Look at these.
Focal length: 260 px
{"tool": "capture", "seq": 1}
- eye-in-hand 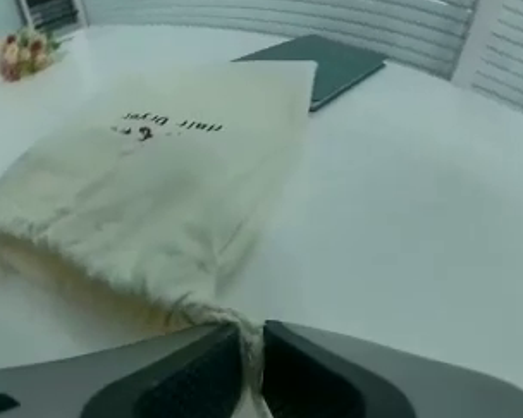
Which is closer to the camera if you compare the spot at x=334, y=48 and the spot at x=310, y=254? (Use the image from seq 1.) The spot at x=310, y=254.
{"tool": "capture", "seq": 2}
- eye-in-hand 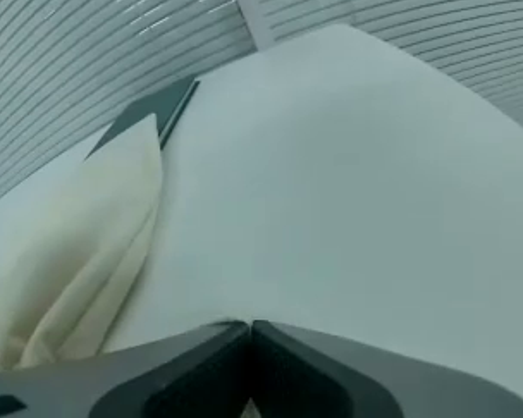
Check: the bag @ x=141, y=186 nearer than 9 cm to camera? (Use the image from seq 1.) No.
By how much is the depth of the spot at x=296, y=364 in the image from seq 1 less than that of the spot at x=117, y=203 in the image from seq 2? 12.2 cm.
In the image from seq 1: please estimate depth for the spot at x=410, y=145 22.8 cm.
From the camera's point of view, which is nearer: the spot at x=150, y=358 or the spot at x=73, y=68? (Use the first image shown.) The spot at x=150, y=358.
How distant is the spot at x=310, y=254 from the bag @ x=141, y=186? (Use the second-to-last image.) 11.6 cm.
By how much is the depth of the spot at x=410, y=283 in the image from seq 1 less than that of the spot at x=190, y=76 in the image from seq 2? 24.4 cm.
